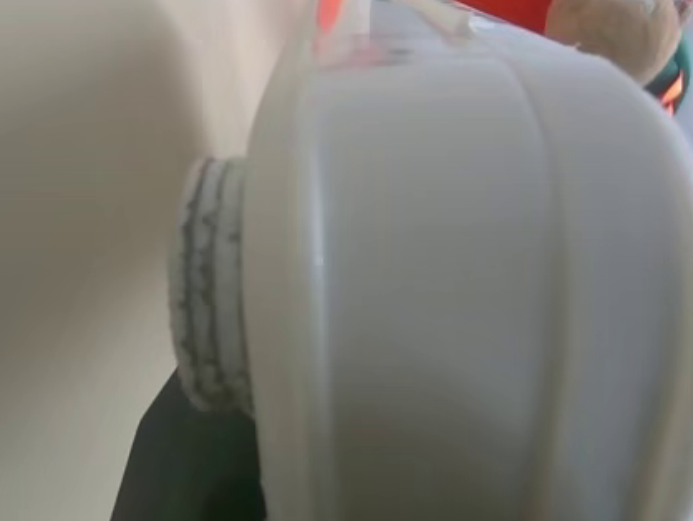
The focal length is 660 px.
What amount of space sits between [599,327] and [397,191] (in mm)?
21

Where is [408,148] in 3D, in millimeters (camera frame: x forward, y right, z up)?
(58, 5, 10)

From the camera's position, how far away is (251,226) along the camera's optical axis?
0.058 metres

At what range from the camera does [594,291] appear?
0.056 meters

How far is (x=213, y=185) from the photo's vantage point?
2.39 inches

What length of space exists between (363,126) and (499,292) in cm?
1.9

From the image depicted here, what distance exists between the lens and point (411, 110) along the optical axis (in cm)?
6.0

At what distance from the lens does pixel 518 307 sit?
0.056m

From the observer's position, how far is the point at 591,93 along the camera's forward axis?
6.2 centimetres

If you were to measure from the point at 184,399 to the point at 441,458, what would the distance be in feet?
0.090

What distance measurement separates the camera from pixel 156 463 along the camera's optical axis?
0.206 feet

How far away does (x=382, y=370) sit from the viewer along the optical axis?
55mm

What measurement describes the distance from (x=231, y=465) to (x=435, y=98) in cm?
4.0

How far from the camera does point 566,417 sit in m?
0.057

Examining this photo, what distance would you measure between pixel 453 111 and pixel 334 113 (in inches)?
0.43

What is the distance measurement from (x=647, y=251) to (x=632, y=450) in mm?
17

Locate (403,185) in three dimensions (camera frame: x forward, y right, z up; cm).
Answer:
(5.6, 0.5, 0.7)

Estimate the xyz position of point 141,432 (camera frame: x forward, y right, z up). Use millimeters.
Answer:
(66, -21, -17)
